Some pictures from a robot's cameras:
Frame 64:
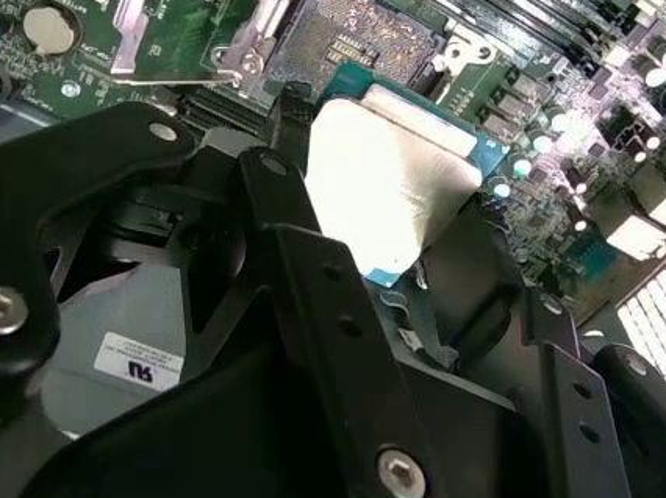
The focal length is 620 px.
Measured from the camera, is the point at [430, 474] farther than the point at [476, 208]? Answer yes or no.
no
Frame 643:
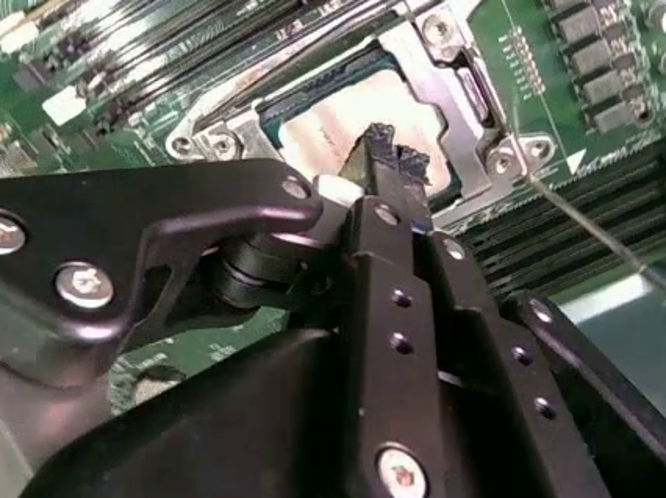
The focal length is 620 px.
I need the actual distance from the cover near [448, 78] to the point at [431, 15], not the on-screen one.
1.8 cm
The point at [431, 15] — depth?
16.0 cm
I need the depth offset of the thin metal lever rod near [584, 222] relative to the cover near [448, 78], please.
3.4 cm
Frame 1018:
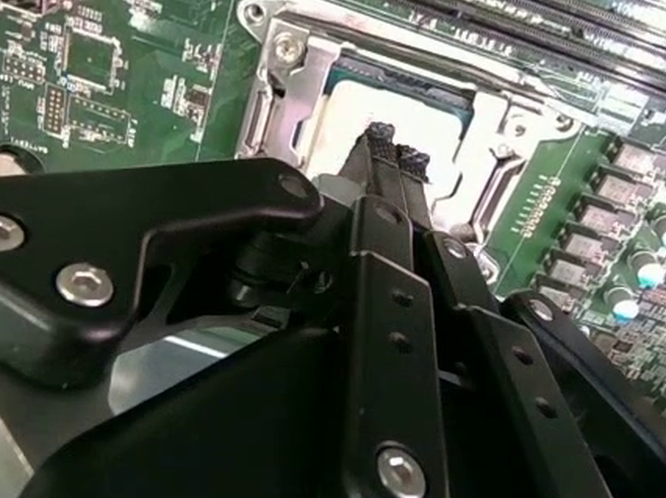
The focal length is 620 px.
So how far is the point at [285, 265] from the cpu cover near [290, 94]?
8.2 cm
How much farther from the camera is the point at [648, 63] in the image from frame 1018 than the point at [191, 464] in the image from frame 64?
10.1 cm
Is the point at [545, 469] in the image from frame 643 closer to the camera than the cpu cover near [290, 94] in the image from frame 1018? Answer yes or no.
yes
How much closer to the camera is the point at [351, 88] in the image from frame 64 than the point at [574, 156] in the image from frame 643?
5.8 cm
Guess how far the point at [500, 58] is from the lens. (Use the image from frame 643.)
17.4 cm
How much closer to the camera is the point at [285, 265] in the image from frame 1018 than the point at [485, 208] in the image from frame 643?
9.2 cm
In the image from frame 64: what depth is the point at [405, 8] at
24.0 cm
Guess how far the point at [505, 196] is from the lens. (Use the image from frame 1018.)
18.7 cm
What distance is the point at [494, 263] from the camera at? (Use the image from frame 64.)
13.1 cm
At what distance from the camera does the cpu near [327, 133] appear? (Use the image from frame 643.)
17.6 cm
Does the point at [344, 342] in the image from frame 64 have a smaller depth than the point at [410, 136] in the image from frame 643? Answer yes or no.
yes
